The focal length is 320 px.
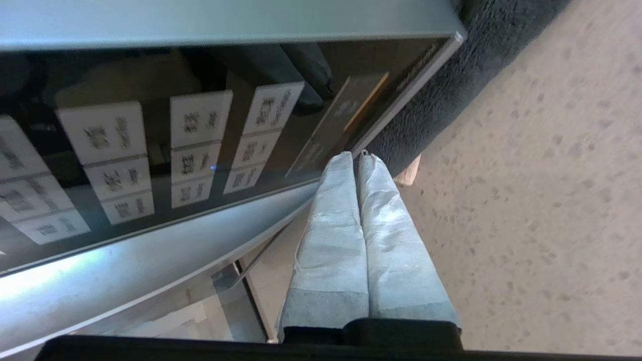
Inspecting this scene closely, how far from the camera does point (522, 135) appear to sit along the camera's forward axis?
119 mm

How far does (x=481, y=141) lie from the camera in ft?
0.438

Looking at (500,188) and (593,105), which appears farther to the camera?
(500,188)

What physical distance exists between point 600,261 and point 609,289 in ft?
0.033

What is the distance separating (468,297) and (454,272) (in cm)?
1.4

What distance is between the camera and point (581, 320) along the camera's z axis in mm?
121

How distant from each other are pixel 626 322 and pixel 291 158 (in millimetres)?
129

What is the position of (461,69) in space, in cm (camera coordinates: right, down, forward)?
(5.2, -4.2, 12.1)

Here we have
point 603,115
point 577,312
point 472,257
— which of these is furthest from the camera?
point 472,257

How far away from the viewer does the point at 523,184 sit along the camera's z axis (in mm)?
124

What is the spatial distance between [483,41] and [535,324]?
0.117 m

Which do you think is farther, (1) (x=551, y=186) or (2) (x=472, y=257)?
(2) (x=472, y=257)

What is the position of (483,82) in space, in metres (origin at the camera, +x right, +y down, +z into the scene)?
(0.062, -0.038, 0.125)

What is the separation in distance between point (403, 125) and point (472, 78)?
0.034 m

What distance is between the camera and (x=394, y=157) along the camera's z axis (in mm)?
164

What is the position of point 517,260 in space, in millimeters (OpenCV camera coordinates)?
(82, 33, 135)

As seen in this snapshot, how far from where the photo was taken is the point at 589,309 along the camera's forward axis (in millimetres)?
117

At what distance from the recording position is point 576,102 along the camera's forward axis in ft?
0.338

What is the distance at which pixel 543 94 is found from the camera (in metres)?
0.110

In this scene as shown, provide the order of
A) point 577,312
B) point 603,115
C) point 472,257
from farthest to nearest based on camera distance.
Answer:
point 472,257 → point 577,312 → point 603,115

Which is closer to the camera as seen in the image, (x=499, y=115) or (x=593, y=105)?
(x=593, y=105)

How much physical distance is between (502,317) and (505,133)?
0.086 m

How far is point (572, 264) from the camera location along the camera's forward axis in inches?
4.64
